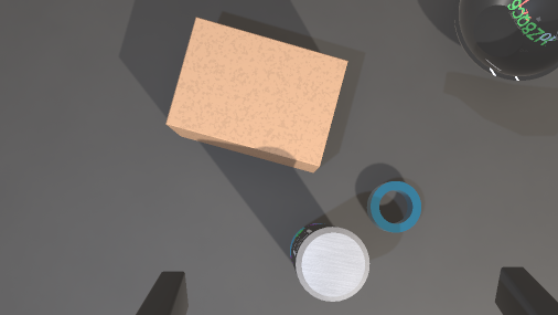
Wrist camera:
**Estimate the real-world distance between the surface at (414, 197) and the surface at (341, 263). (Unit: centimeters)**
15

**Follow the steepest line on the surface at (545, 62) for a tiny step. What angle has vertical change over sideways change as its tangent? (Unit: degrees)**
59

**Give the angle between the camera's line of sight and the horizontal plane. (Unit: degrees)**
84

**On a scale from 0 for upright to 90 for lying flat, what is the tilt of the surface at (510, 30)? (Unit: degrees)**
90

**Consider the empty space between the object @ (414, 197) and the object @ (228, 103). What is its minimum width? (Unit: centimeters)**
6

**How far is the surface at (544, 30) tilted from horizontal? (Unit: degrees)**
48

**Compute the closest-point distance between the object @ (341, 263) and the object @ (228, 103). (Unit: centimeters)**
5

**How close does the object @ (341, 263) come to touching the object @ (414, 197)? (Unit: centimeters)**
3

